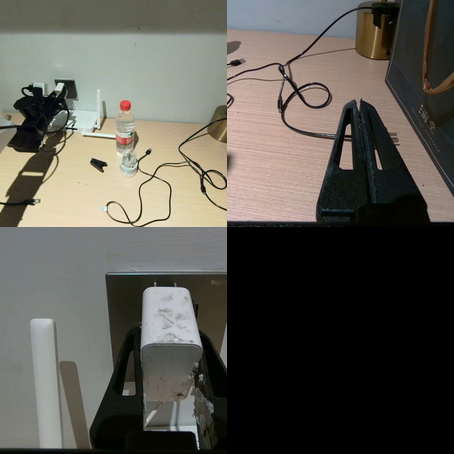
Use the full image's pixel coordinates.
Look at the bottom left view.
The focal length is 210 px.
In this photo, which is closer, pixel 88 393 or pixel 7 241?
pixel 7 241

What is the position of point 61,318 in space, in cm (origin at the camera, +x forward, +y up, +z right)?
(15.6, 1.6, -3.6)

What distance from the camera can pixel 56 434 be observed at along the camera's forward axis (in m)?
0.132

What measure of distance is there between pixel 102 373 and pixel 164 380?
2.96 inches

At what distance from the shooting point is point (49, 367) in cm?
12.5

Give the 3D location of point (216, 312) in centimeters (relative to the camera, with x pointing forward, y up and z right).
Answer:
(13.3, 1.9, 7.2)

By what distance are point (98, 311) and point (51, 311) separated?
34 mm

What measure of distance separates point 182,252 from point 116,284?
4.7 centimetres

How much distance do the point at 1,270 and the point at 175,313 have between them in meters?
0.114

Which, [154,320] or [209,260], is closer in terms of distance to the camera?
[154,320]

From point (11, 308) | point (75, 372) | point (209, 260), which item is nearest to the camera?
point (209, 260)

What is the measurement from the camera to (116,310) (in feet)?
0.457

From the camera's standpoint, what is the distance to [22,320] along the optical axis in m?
0.160

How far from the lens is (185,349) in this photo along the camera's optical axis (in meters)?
0.095

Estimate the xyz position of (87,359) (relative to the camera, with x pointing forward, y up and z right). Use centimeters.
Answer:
(17.1, -1.5, -2.0)

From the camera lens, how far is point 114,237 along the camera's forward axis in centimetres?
12.7

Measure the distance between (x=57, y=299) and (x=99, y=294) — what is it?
0.029 metres

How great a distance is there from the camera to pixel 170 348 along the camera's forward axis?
9.6cm

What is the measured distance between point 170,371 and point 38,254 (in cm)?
10.8

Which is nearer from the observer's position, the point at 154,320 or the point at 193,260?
the point at 154,320

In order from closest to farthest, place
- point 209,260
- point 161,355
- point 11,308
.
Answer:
point 161,355 → point 209,260 → point 11,308

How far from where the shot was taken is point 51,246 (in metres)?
0.134

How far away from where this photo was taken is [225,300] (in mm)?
129
